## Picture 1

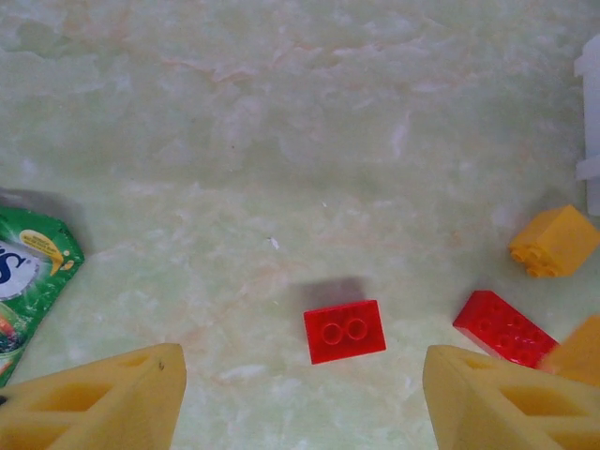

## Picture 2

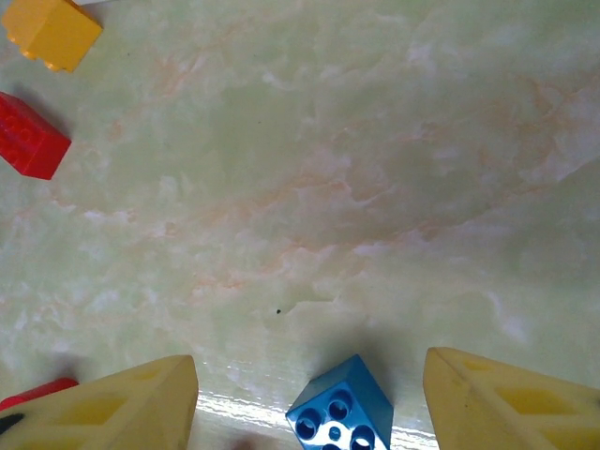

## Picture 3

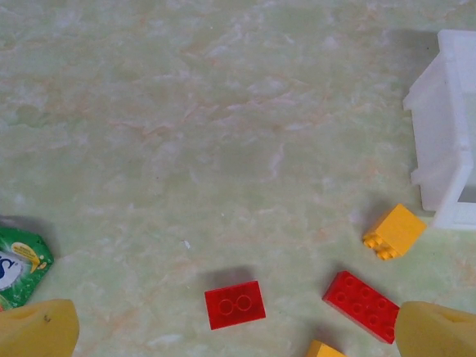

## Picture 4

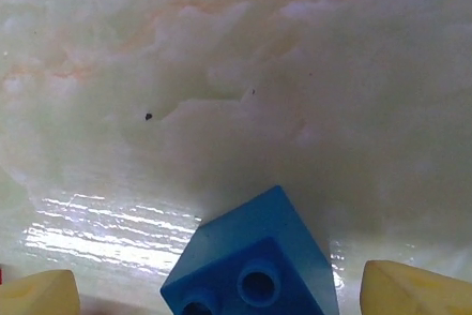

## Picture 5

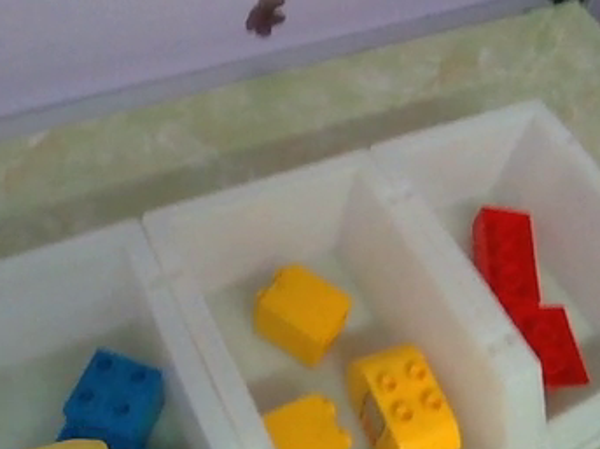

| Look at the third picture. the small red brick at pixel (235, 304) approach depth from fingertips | 12.8 centimeters |
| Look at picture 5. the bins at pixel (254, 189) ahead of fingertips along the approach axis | 22.8 centimeters |
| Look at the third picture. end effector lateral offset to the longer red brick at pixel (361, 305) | right: 10.8 centimeters |
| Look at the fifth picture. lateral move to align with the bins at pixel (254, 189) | left: 5.6 centimeters |
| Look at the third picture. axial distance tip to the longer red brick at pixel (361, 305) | 12.9 centimeters |
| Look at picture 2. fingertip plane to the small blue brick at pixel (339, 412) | 3.3 centimeters |
